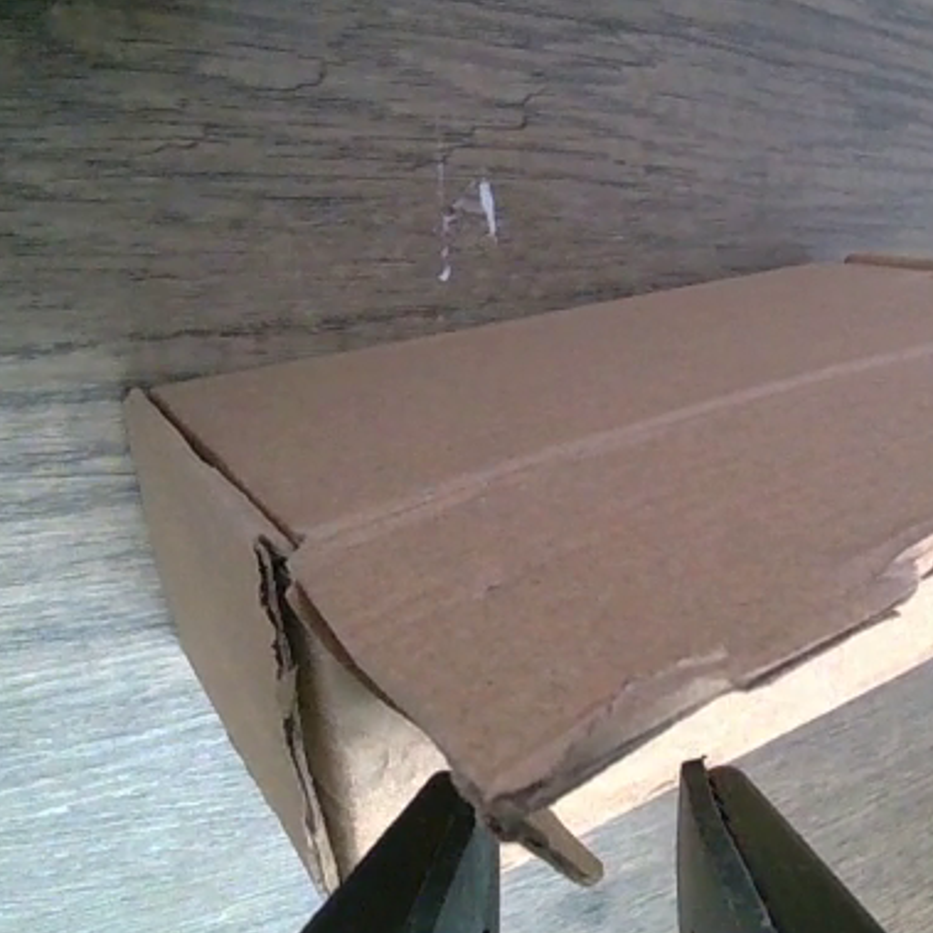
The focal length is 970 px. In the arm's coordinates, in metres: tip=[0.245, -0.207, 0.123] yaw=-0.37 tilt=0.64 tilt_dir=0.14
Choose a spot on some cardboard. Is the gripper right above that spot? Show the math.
Cardboard: at (564, 555)
Where the gripper would land: (270, 583)
Gap right in the picture ≈ 0.002 m
Gap up in the picture ≈ 0.025 m
Picture right, in the arm's axes = (cos(yaw), sin(yaw)) = (cos(-0.37), sin(-0.37)) = (0.932, -0.362)
Picture up, in the arm's axes = (-sin(yaw), cos(yaw)) = (0.362, 0.932)
Move = gap right × picture right + gap up × picture up = 0.002 × (0.932, -0.362) + 0.025 × (0.362, 0.932) = (0.011, 0.023) m
Target = tip + move = (0.245, -0.207) + (0.011, 0.023) = (0.256, -0.184) m
Distance to move = √(0.011² + 0.023²) = 0.025 m
Lined up (within 0.02 m)? 0.025 ≥ 0.02, so no
